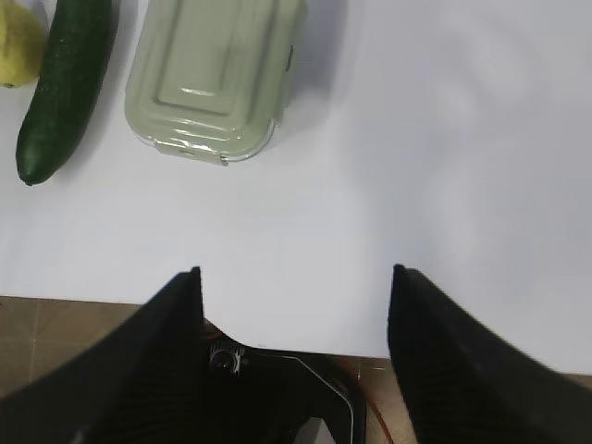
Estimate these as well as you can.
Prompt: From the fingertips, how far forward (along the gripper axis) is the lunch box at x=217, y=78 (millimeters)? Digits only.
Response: 196

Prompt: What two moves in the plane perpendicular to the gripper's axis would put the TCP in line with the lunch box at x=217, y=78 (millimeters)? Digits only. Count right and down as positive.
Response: -44, -28

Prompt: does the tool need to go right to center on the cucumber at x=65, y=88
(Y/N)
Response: N

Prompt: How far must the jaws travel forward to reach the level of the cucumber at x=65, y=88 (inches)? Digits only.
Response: 9.5

